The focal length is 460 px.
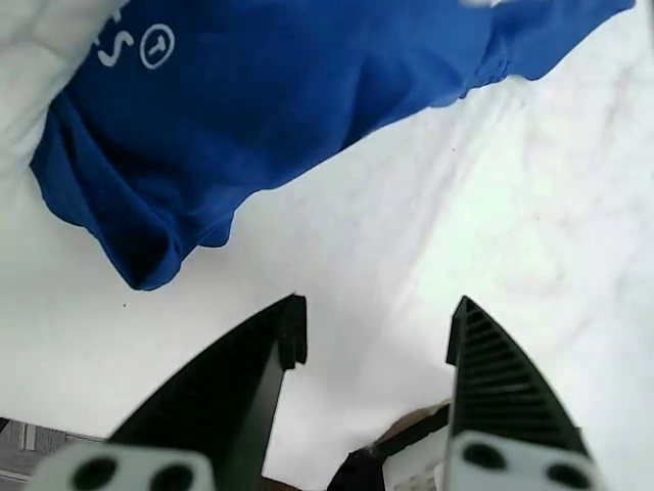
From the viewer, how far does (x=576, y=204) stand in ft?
0.655

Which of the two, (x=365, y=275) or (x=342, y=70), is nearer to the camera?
(x=342, y=70)

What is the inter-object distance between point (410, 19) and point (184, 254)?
0.114 metres

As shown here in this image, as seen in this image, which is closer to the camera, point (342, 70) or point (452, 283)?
point (342, 70)

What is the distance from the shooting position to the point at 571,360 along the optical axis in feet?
0.786

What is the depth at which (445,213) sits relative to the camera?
200 mm

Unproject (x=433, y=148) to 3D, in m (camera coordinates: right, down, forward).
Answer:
(0.043, -0.039, 0.187)

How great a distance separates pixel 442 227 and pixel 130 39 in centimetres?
13.8

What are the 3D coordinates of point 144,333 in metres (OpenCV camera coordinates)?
(-0.090, 0.043, 0.226)

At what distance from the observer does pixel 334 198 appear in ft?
0.645

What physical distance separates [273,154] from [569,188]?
0.132 m

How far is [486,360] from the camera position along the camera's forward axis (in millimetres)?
102

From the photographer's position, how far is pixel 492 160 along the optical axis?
0.190 metres

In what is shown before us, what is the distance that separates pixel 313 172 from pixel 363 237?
0.037 metres

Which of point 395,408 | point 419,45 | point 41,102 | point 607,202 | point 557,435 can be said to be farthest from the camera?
point 395,408

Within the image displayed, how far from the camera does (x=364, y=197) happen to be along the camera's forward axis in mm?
196

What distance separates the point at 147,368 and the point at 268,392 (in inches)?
6.09

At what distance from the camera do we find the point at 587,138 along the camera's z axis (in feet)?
0.612

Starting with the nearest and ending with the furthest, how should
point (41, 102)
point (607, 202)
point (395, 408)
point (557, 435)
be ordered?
1. point (557, 435)
2. point (41, 102)
3. point (607, 202)
4. point (395, 408)

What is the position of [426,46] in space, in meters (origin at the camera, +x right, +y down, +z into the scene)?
(0.025, -0.050, 0.117)

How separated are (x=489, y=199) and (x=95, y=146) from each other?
0.499ft

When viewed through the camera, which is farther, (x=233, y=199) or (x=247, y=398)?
(x=233, y=199)

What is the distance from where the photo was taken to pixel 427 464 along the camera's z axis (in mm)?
259
